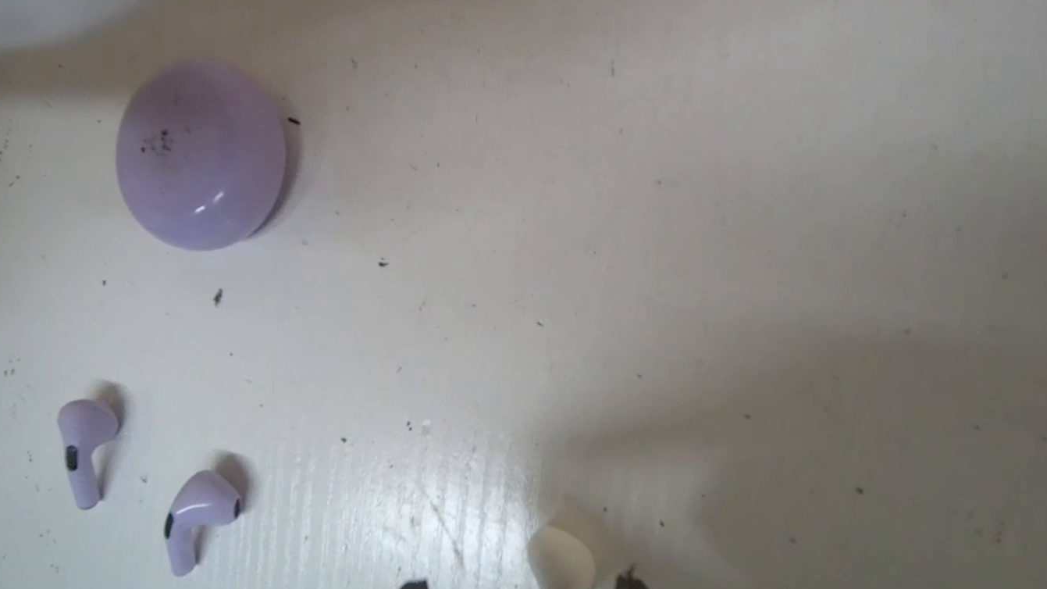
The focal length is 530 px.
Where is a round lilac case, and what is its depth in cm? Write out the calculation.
Pixel: (202, 154)
Opposite edges: (116, 155), (286, 155)
Span in pixels = 286 - 116 = 170 px
True span: about 4.5 cm
Depth = focal length * true span / span in pixels = 530 * 4.5 / 170 = 14.0 cm
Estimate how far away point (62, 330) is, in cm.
17.3
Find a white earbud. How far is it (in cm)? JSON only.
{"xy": [561, 561], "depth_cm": 12.6}
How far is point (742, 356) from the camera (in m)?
0.116
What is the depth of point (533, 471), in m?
0.129
